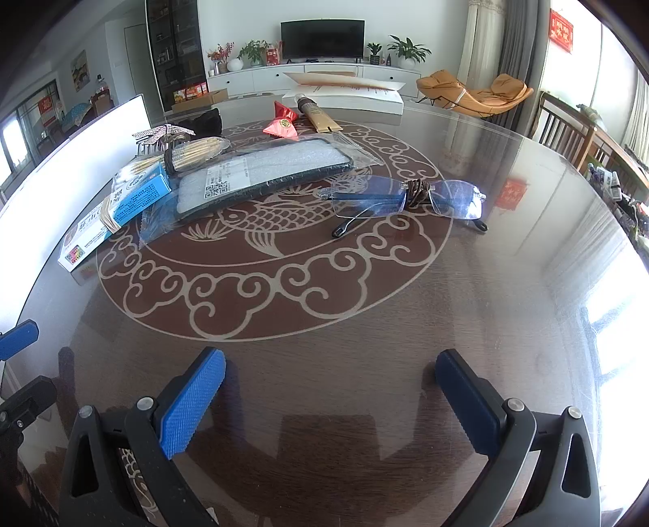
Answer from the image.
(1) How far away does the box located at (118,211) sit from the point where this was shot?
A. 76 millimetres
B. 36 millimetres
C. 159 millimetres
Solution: C.
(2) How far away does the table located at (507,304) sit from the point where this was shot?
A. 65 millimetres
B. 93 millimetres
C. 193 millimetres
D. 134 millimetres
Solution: D.
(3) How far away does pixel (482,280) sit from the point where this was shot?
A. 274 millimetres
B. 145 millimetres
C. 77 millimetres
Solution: B.
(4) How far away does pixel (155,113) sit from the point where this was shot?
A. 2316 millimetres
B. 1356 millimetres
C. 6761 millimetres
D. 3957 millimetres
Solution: A.
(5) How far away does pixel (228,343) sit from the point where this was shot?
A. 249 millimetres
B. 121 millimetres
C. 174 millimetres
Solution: B.
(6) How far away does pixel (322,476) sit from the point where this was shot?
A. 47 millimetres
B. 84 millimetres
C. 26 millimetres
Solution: B.
